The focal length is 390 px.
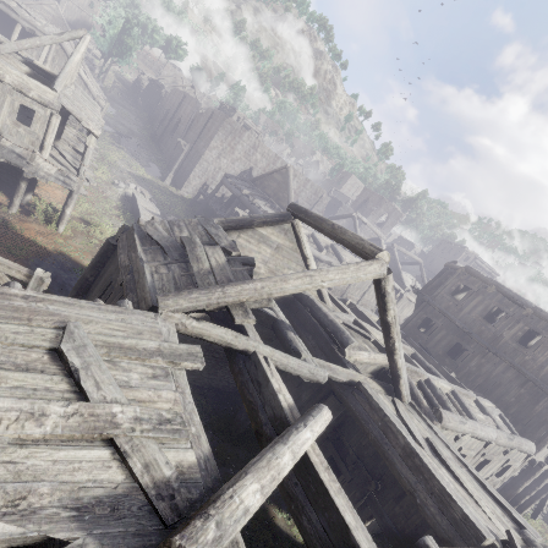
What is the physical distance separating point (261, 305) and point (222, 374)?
327 inches

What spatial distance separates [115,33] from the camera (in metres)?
63.4

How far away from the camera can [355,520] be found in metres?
5.64

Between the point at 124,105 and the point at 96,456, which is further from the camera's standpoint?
the point at 124,105

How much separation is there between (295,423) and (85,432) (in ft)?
11.4

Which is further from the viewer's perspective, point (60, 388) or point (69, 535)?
point (60, 388)

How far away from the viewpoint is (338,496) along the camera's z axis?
589cm

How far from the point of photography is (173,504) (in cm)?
387

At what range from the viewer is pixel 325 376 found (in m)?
9.98

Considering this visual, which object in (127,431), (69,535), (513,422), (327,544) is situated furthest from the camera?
(513,422)

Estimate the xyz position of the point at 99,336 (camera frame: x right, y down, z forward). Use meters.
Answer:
(-2.66, 0.96, 5.64)

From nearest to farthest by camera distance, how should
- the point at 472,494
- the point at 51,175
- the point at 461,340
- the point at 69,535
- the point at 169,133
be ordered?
the point at 69,535 < the point at 472,494 < the point at 51,175 < the point at 461,340 < the point at 169,133

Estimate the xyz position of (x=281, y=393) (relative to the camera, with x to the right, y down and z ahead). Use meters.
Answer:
(0.13, 2.35, 7.57)

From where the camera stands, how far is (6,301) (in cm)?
549

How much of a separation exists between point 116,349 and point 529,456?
62.1 feet

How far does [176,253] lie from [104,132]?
39.7 meters

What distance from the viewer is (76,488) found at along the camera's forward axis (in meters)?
3.55

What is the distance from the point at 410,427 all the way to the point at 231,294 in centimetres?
611

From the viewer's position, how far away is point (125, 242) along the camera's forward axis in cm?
1035

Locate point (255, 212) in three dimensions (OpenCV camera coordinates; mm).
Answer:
(-1600, -4644, 30432)

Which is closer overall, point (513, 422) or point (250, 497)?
point (250, 497)

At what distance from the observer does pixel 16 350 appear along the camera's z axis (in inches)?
186

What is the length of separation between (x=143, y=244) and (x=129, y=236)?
78 cm
